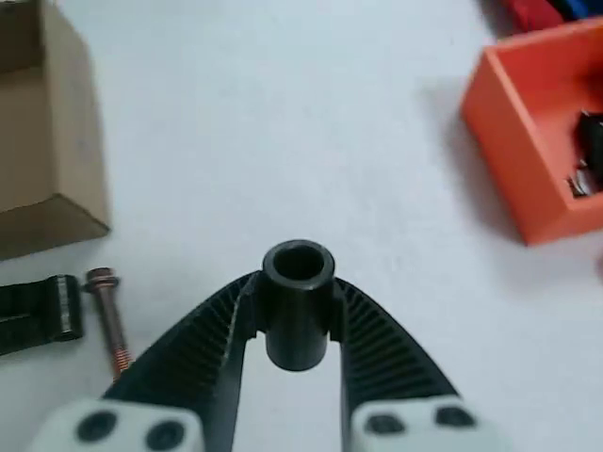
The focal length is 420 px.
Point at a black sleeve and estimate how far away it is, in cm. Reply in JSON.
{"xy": [297, 329], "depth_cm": 12.5}
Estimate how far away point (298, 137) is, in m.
0.265
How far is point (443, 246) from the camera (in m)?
0.236
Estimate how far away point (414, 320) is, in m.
0.223
